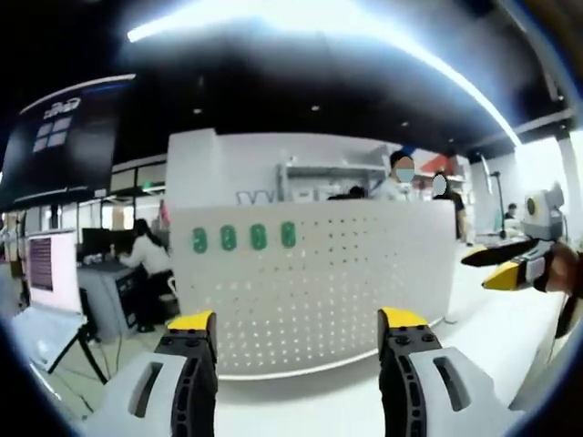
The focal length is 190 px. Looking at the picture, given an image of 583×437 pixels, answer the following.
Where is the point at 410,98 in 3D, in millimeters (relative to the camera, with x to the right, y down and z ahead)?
(1669, -1783, 1999)

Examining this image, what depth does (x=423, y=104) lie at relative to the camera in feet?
6.71

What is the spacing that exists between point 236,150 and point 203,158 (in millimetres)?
515

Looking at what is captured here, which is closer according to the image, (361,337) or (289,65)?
(361,337)

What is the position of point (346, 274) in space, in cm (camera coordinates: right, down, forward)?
(10.0, 10.1, 35.4)

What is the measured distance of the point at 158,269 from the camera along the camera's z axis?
5.080 ft

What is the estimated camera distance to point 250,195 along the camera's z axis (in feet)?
8.88

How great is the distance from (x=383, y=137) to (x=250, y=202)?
8.450ft

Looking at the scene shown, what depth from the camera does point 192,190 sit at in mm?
2395

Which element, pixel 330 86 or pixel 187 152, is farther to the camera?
pixel 187 152

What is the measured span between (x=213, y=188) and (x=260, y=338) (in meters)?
2.52

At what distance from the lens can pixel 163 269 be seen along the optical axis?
1.59 m

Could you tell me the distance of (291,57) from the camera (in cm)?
148.9

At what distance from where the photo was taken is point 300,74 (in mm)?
1735

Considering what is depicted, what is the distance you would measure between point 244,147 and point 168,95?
4.650 ft

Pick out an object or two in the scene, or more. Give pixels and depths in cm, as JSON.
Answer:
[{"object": "mounting plate", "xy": [318, 282], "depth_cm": 34.3}]

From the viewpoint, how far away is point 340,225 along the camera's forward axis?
35.3 cm

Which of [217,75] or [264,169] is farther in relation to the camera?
[264,169]
